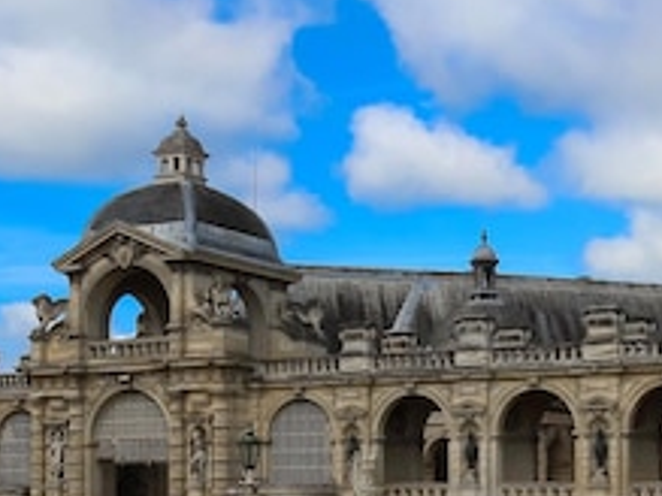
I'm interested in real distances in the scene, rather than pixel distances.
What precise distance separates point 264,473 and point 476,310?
7504 millimetres

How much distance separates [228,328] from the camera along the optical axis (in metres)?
39.3

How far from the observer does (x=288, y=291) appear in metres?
45.3

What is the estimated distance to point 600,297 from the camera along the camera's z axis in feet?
156

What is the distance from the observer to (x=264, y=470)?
38.9m

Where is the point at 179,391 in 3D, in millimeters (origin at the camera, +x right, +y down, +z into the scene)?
(-3902, 3733, 39356)

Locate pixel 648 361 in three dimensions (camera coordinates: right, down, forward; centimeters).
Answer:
(711, 253, 3345)

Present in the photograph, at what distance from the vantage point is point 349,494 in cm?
3701

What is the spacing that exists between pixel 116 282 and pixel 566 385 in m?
13.8

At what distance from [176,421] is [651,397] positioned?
12.5m

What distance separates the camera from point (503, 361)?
3580cm

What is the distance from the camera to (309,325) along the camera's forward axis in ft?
144

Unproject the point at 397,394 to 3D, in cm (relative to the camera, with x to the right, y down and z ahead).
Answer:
(165, 365, 3743)

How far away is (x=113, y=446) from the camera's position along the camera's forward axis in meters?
41.2

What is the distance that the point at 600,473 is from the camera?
111 feet

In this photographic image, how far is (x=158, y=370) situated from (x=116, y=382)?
166 centimetres

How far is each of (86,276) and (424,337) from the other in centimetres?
1039
